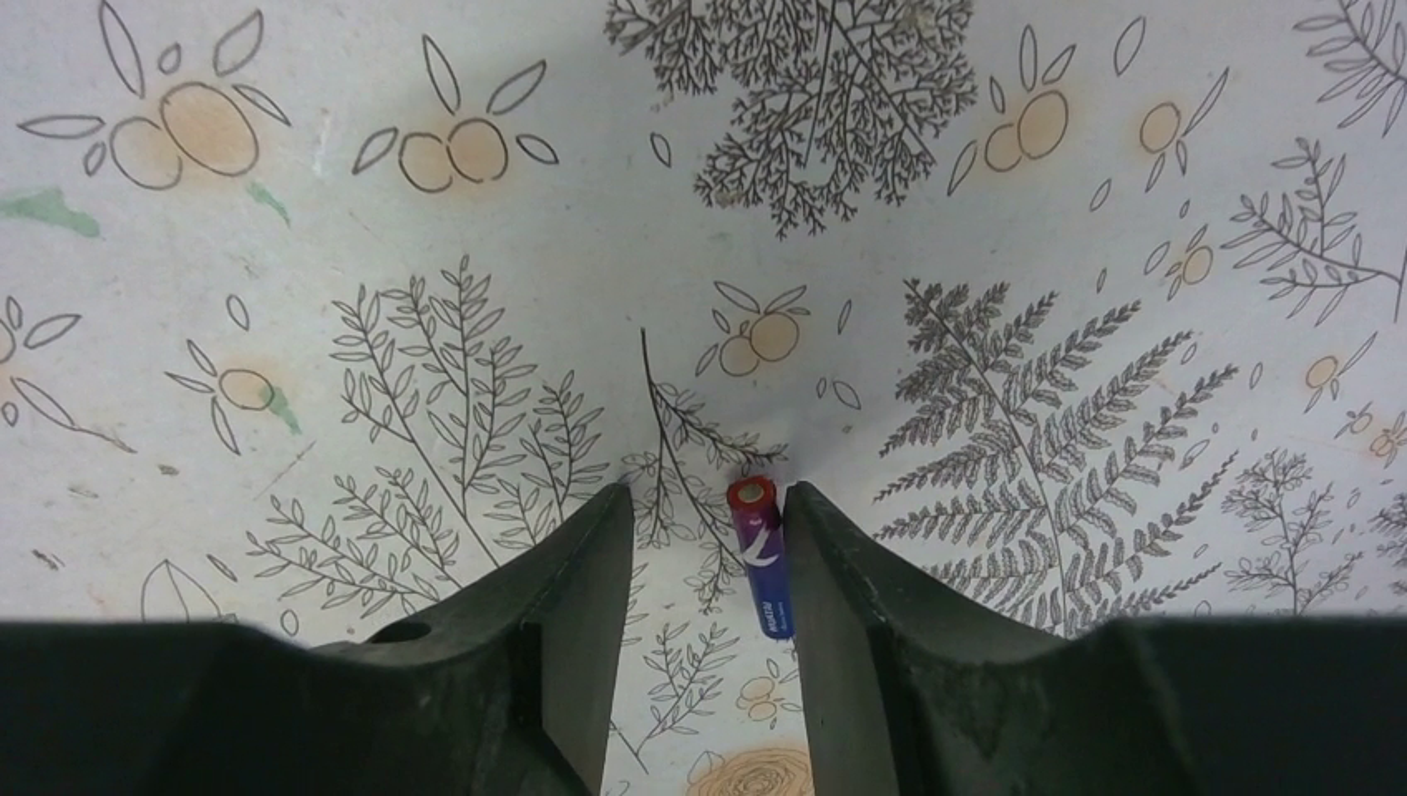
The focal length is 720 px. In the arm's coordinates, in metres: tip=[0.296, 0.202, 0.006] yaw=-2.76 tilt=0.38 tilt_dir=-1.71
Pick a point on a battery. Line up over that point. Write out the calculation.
Battery: pixel (754, 490)
Going straight down, the gripper lands at: (703, 482)
Error right in the picture ≈ 0.011 m
Error up in the picture ≈ -0.003 m
Picture right, in the arm's axes = (cos(yaw), sin(yaw)) = (cos(-2.76), sin(-2.76)) = (-0.928, -0.372)
Picture up, in the arm's axes = (-sin(yaw), cos(yaw)) = (0.372, -0.928)
Move = error right * picture right + error up * picture up = 0.011 * (-0.928, -0.372) + (-0.003) * (0.372, -0.928) = (-0.011, -0.001) m
Goal = tip + move = (0.296, 0.202) + (-0.011, -0.001) = (0.285, 0.201) m
Length of the move = sqrt((-0.011)^2 + (-0.001)^2) = 0.011 m
Lined up before the move (within 0.02 m)? 0.011 < 0.02, so yes
